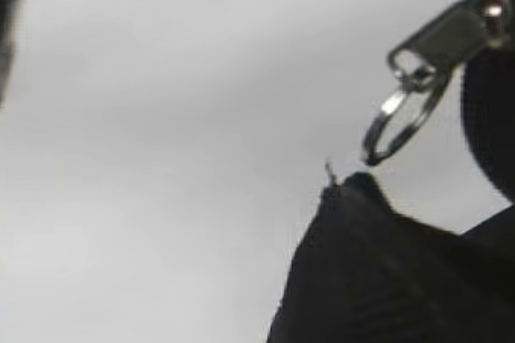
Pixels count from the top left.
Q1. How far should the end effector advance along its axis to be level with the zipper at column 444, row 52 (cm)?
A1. 3.1 centimetres

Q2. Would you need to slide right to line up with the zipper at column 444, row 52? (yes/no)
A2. Yes

